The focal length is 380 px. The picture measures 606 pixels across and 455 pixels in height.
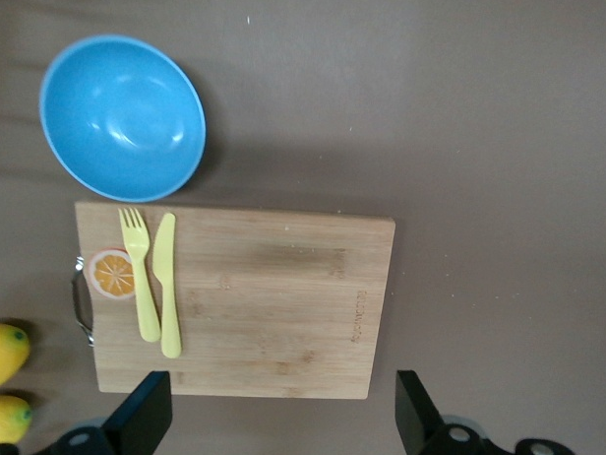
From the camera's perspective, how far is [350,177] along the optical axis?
0.40m

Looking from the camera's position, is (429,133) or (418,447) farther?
(429,133)

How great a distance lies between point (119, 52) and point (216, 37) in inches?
3.40

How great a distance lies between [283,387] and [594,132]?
451 millimetres

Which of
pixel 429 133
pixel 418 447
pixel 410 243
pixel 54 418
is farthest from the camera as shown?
pixel 54 418

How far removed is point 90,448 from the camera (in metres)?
0.10

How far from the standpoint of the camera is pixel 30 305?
1.409ft

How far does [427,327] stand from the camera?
0.46m

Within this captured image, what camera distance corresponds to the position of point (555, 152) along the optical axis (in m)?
0.40

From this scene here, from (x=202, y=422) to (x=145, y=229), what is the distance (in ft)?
0.90

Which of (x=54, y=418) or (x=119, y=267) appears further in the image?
(x=54, y=418)

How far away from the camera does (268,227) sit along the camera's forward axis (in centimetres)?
40.0

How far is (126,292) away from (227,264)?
4.53 inches

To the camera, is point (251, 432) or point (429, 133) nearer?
point (429, 133)

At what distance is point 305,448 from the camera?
20.28 inches

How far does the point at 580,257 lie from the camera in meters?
0.44

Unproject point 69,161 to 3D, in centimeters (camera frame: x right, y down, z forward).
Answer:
(-20.3, -5.8, 33.3)

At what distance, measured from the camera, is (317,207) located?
0.41m

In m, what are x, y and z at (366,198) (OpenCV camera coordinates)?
(0.068, -0.031, 0.408)

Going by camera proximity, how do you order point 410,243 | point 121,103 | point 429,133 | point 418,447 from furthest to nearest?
point 410,243 > point 429,133 > point 121,103 > point 418,447

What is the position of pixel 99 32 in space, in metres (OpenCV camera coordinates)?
(-0.184, -0.176, 0.348)

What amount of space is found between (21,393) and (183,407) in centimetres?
19.6

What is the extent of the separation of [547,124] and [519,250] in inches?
5.55
